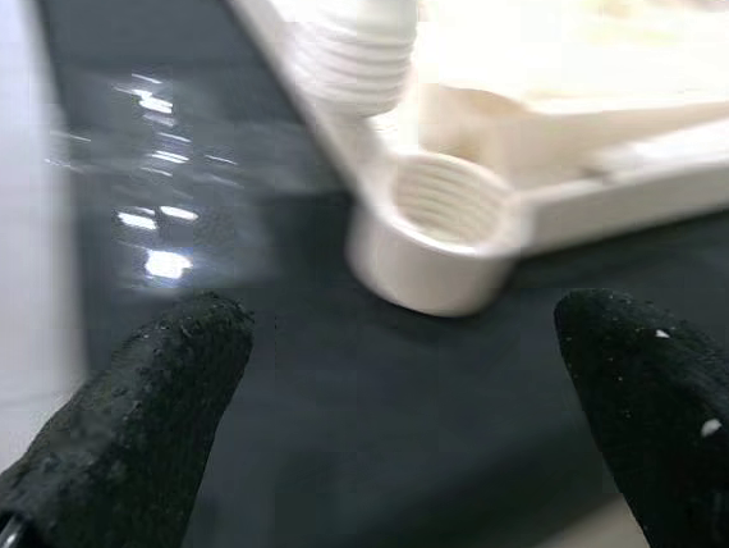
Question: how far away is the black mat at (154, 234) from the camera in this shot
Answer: 20 cm

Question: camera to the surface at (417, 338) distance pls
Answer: 18 cm

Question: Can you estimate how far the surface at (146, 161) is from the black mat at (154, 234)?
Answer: 4 cm

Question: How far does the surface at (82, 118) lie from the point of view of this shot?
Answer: 24 cm

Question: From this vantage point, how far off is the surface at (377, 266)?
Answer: 20 cm

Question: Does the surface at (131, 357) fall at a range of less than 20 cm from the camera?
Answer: yep

